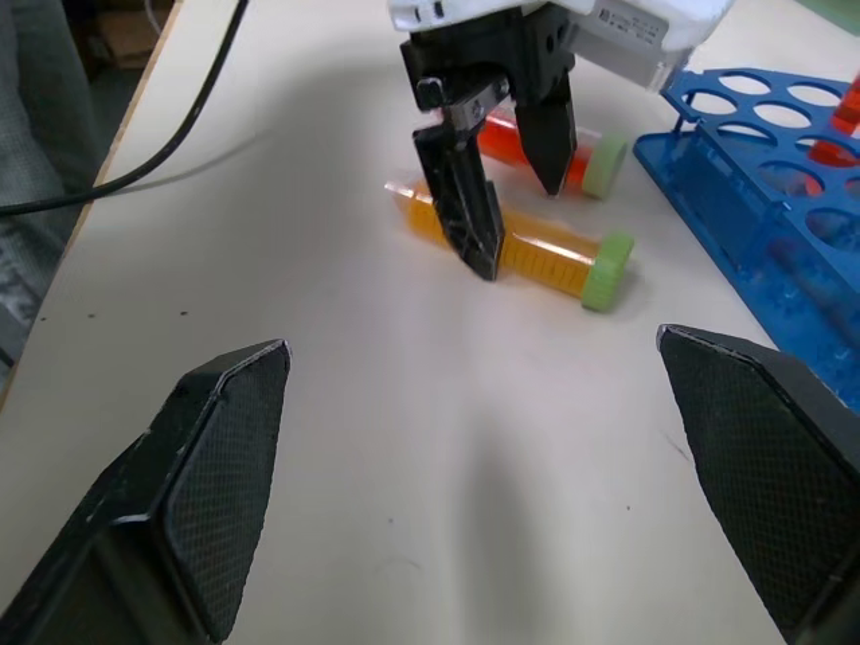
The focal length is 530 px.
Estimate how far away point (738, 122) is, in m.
0.260
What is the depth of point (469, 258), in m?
0.230
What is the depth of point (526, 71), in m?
0.189
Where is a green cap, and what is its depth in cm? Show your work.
Pixel: (608, 272)
Edge pixels: (592, 308), (622, 233)
Size in pixels = √((622 - 592)² + (308 - 233)²) = 81 px
Real size ≈ 3.4 cm
Distance from the camera = focal length · real size / size in pixels = 530 · 3.4 / 81 = 22.2 cm
